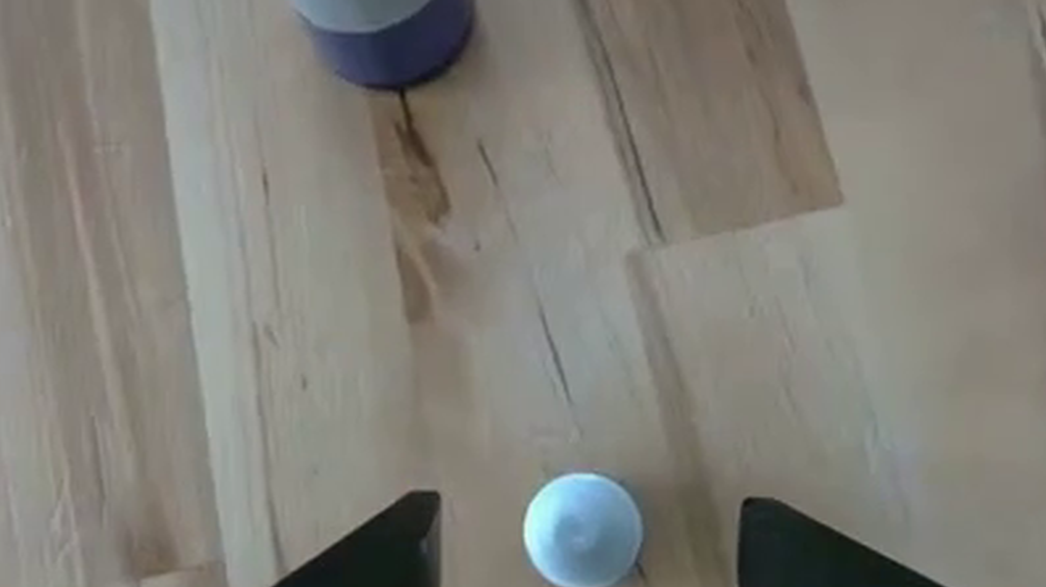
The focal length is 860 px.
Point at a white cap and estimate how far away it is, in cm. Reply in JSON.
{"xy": [583, 527], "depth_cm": 12.0}
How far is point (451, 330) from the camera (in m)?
0.170
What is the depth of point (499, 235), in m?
0.171
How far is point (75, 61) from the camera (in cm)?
18.7
